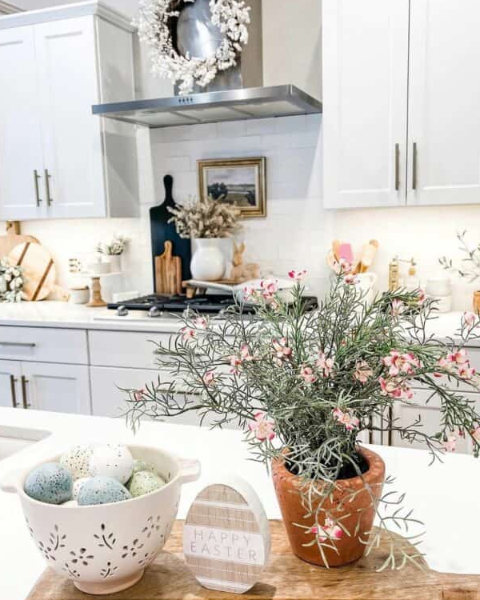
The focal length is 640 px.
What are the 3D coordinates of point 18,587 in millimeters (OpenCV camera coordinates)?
(-298, 388, 852)

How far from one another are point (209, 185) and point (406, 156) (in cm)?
109

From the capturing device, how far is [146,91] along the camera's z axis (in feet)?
11.3

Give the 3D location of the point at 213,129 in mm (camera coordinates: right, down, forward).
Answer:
(-138, -879, 3304)

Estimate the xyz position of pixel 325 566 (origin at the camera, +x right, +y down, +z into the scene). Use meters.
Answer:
(0.10, 0.32, 0.76)

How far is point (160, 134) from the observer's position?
3417 mm

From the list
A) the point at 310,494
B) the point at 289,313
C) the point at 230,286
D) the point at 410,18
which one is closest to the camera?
the point at 310,494

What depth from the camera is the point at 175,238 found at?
3.42m

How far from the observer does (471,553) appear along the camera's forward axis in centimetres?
90

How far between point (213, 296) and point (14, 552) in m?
2.31

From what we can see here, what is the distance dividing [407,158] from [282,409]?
2.19 metres

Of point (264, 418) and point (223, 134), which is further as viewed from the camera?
point (223, 134)

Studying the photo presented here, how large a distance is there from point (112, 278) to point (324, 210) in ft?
3.82

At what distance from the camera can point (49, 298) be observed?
12.3ft

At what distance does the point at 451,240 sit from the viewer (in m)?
2.95

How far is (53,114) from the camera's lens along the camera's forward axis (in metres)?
3.24

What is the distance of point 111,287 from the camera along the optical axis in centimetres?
339

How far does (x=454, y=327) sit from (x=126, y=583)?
79.4 inches

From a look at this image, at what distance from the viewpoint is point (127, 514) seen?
2.23 ft

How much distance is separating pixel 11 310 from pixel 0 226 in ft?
2.57

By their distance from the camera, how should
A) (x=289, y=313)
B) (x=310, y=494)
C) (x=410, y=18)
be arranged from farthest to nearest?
(x=410, y=18) → (x=289, y=313) → (x=310, y=494)

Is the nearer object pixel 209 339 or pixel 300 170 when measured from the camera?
pixel 209 339

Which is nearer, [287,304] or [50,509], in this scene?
[50,509]
